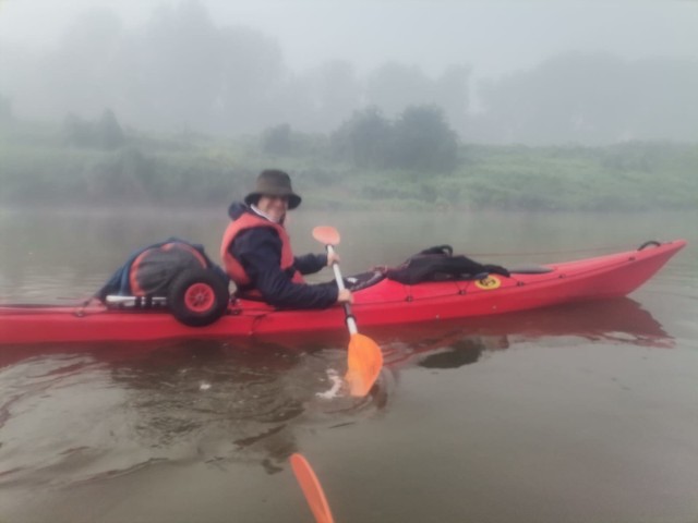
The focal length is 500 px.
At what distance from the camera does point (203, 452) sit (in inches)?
91.9

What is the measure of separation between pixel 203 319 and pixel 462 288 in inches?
88.1

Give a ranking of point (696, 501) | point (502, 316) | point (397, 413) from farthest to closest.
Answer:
point (502, 316) > point (397, 413) > point (696, 501)

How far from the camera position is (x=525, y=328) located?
443cm

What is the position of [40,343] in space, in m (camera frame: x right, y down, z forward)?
(-2.19, 0.59, 3.58)

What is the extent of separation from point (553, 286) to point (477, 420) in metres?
2.53

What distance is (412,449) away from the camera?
2.44 meters

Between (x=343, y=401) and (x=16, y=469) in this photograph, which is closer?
(x=16, y=469)

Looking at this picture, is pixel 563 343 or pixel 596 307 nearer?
pixel 563 343

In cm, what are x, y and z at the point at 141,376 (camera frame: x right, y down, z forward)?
(-131, 72, 317)

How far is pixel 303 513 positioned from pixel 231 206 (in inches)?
97.0

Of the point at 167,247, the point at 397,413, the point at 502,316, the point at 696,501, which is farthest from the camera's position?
the point at 502,316

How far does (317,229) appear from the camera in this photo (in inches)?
197

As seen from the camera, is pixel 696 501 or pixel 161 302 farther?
pixel 161 302

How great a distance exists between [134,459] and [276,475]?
2.13ft

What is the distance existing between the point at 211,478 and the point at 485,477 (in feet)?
3.94

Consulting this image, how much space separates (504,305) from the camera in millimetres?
4660

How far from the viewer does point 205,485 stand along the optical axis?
212 centimetres

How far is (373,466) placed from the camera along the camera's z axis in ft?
7.48

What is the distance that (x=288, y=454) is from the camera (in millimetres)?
2348

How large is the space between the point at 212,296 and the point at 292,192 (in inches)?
37.9

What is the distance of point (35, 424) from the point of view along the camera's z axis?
99.9 inches

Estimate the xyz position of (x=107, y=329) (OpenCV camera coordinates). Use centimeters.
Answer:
(-175, 49, 365)
